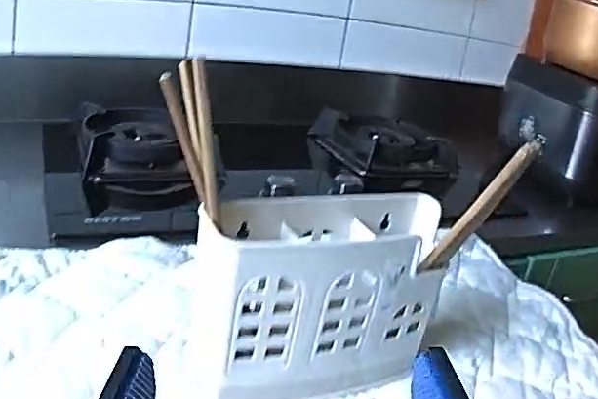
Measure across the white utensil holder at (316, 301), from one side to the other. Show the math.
True span ≈ 15.4 cm
Opposite edges: (315, 197), (323, 396)
Apparent span = √((323 − 315)² + (396 − 197)²) = 199 px
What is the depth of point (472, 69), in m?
1.38
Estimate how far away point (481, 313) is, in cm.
60.6
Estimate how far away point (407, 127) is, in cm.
114.1
